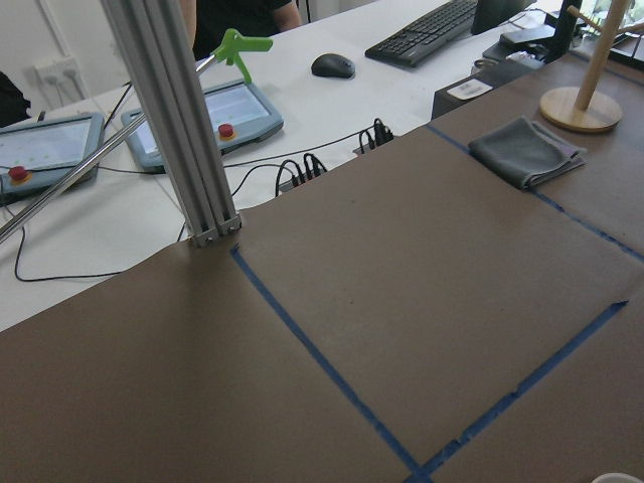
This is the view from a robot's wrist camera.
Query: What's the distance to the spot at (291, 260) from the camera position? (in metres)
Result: 0.595 metres
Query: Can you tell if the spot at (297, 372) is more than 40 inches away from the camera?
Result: no
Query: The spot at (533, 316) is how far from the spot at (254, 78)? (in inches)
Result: 34.4 inches
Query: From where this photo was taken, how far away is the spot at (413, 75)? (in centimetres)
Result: 110.8 centimetres
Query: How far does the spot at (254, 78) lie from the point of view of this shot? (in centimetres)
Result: 113.3 centimetres
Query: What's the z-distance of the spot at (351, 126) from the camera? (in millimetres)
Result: 975 millimetres
